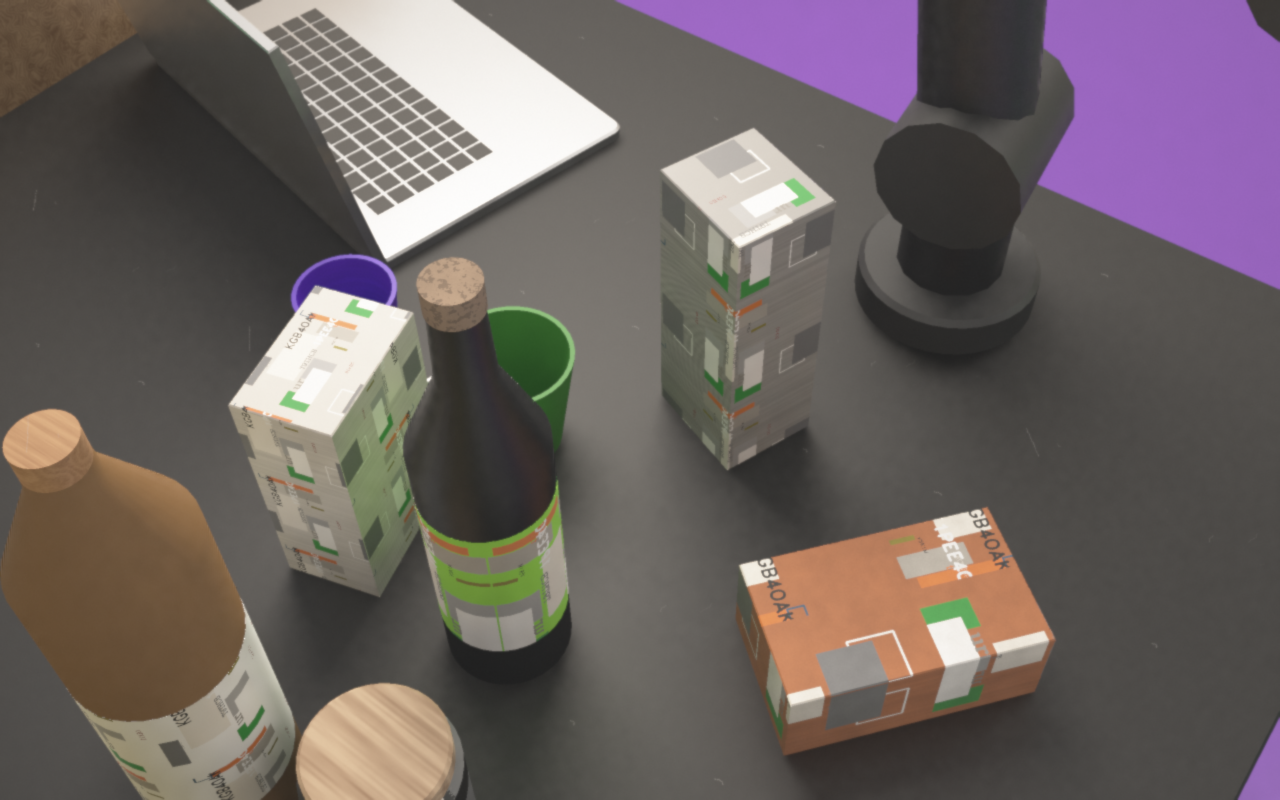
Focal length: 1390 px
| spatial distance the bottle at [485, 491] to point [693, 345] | 9 inches |
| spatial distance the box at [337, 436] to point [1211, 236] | 76 inches |
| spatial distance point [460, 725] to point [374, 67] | 24 inches |
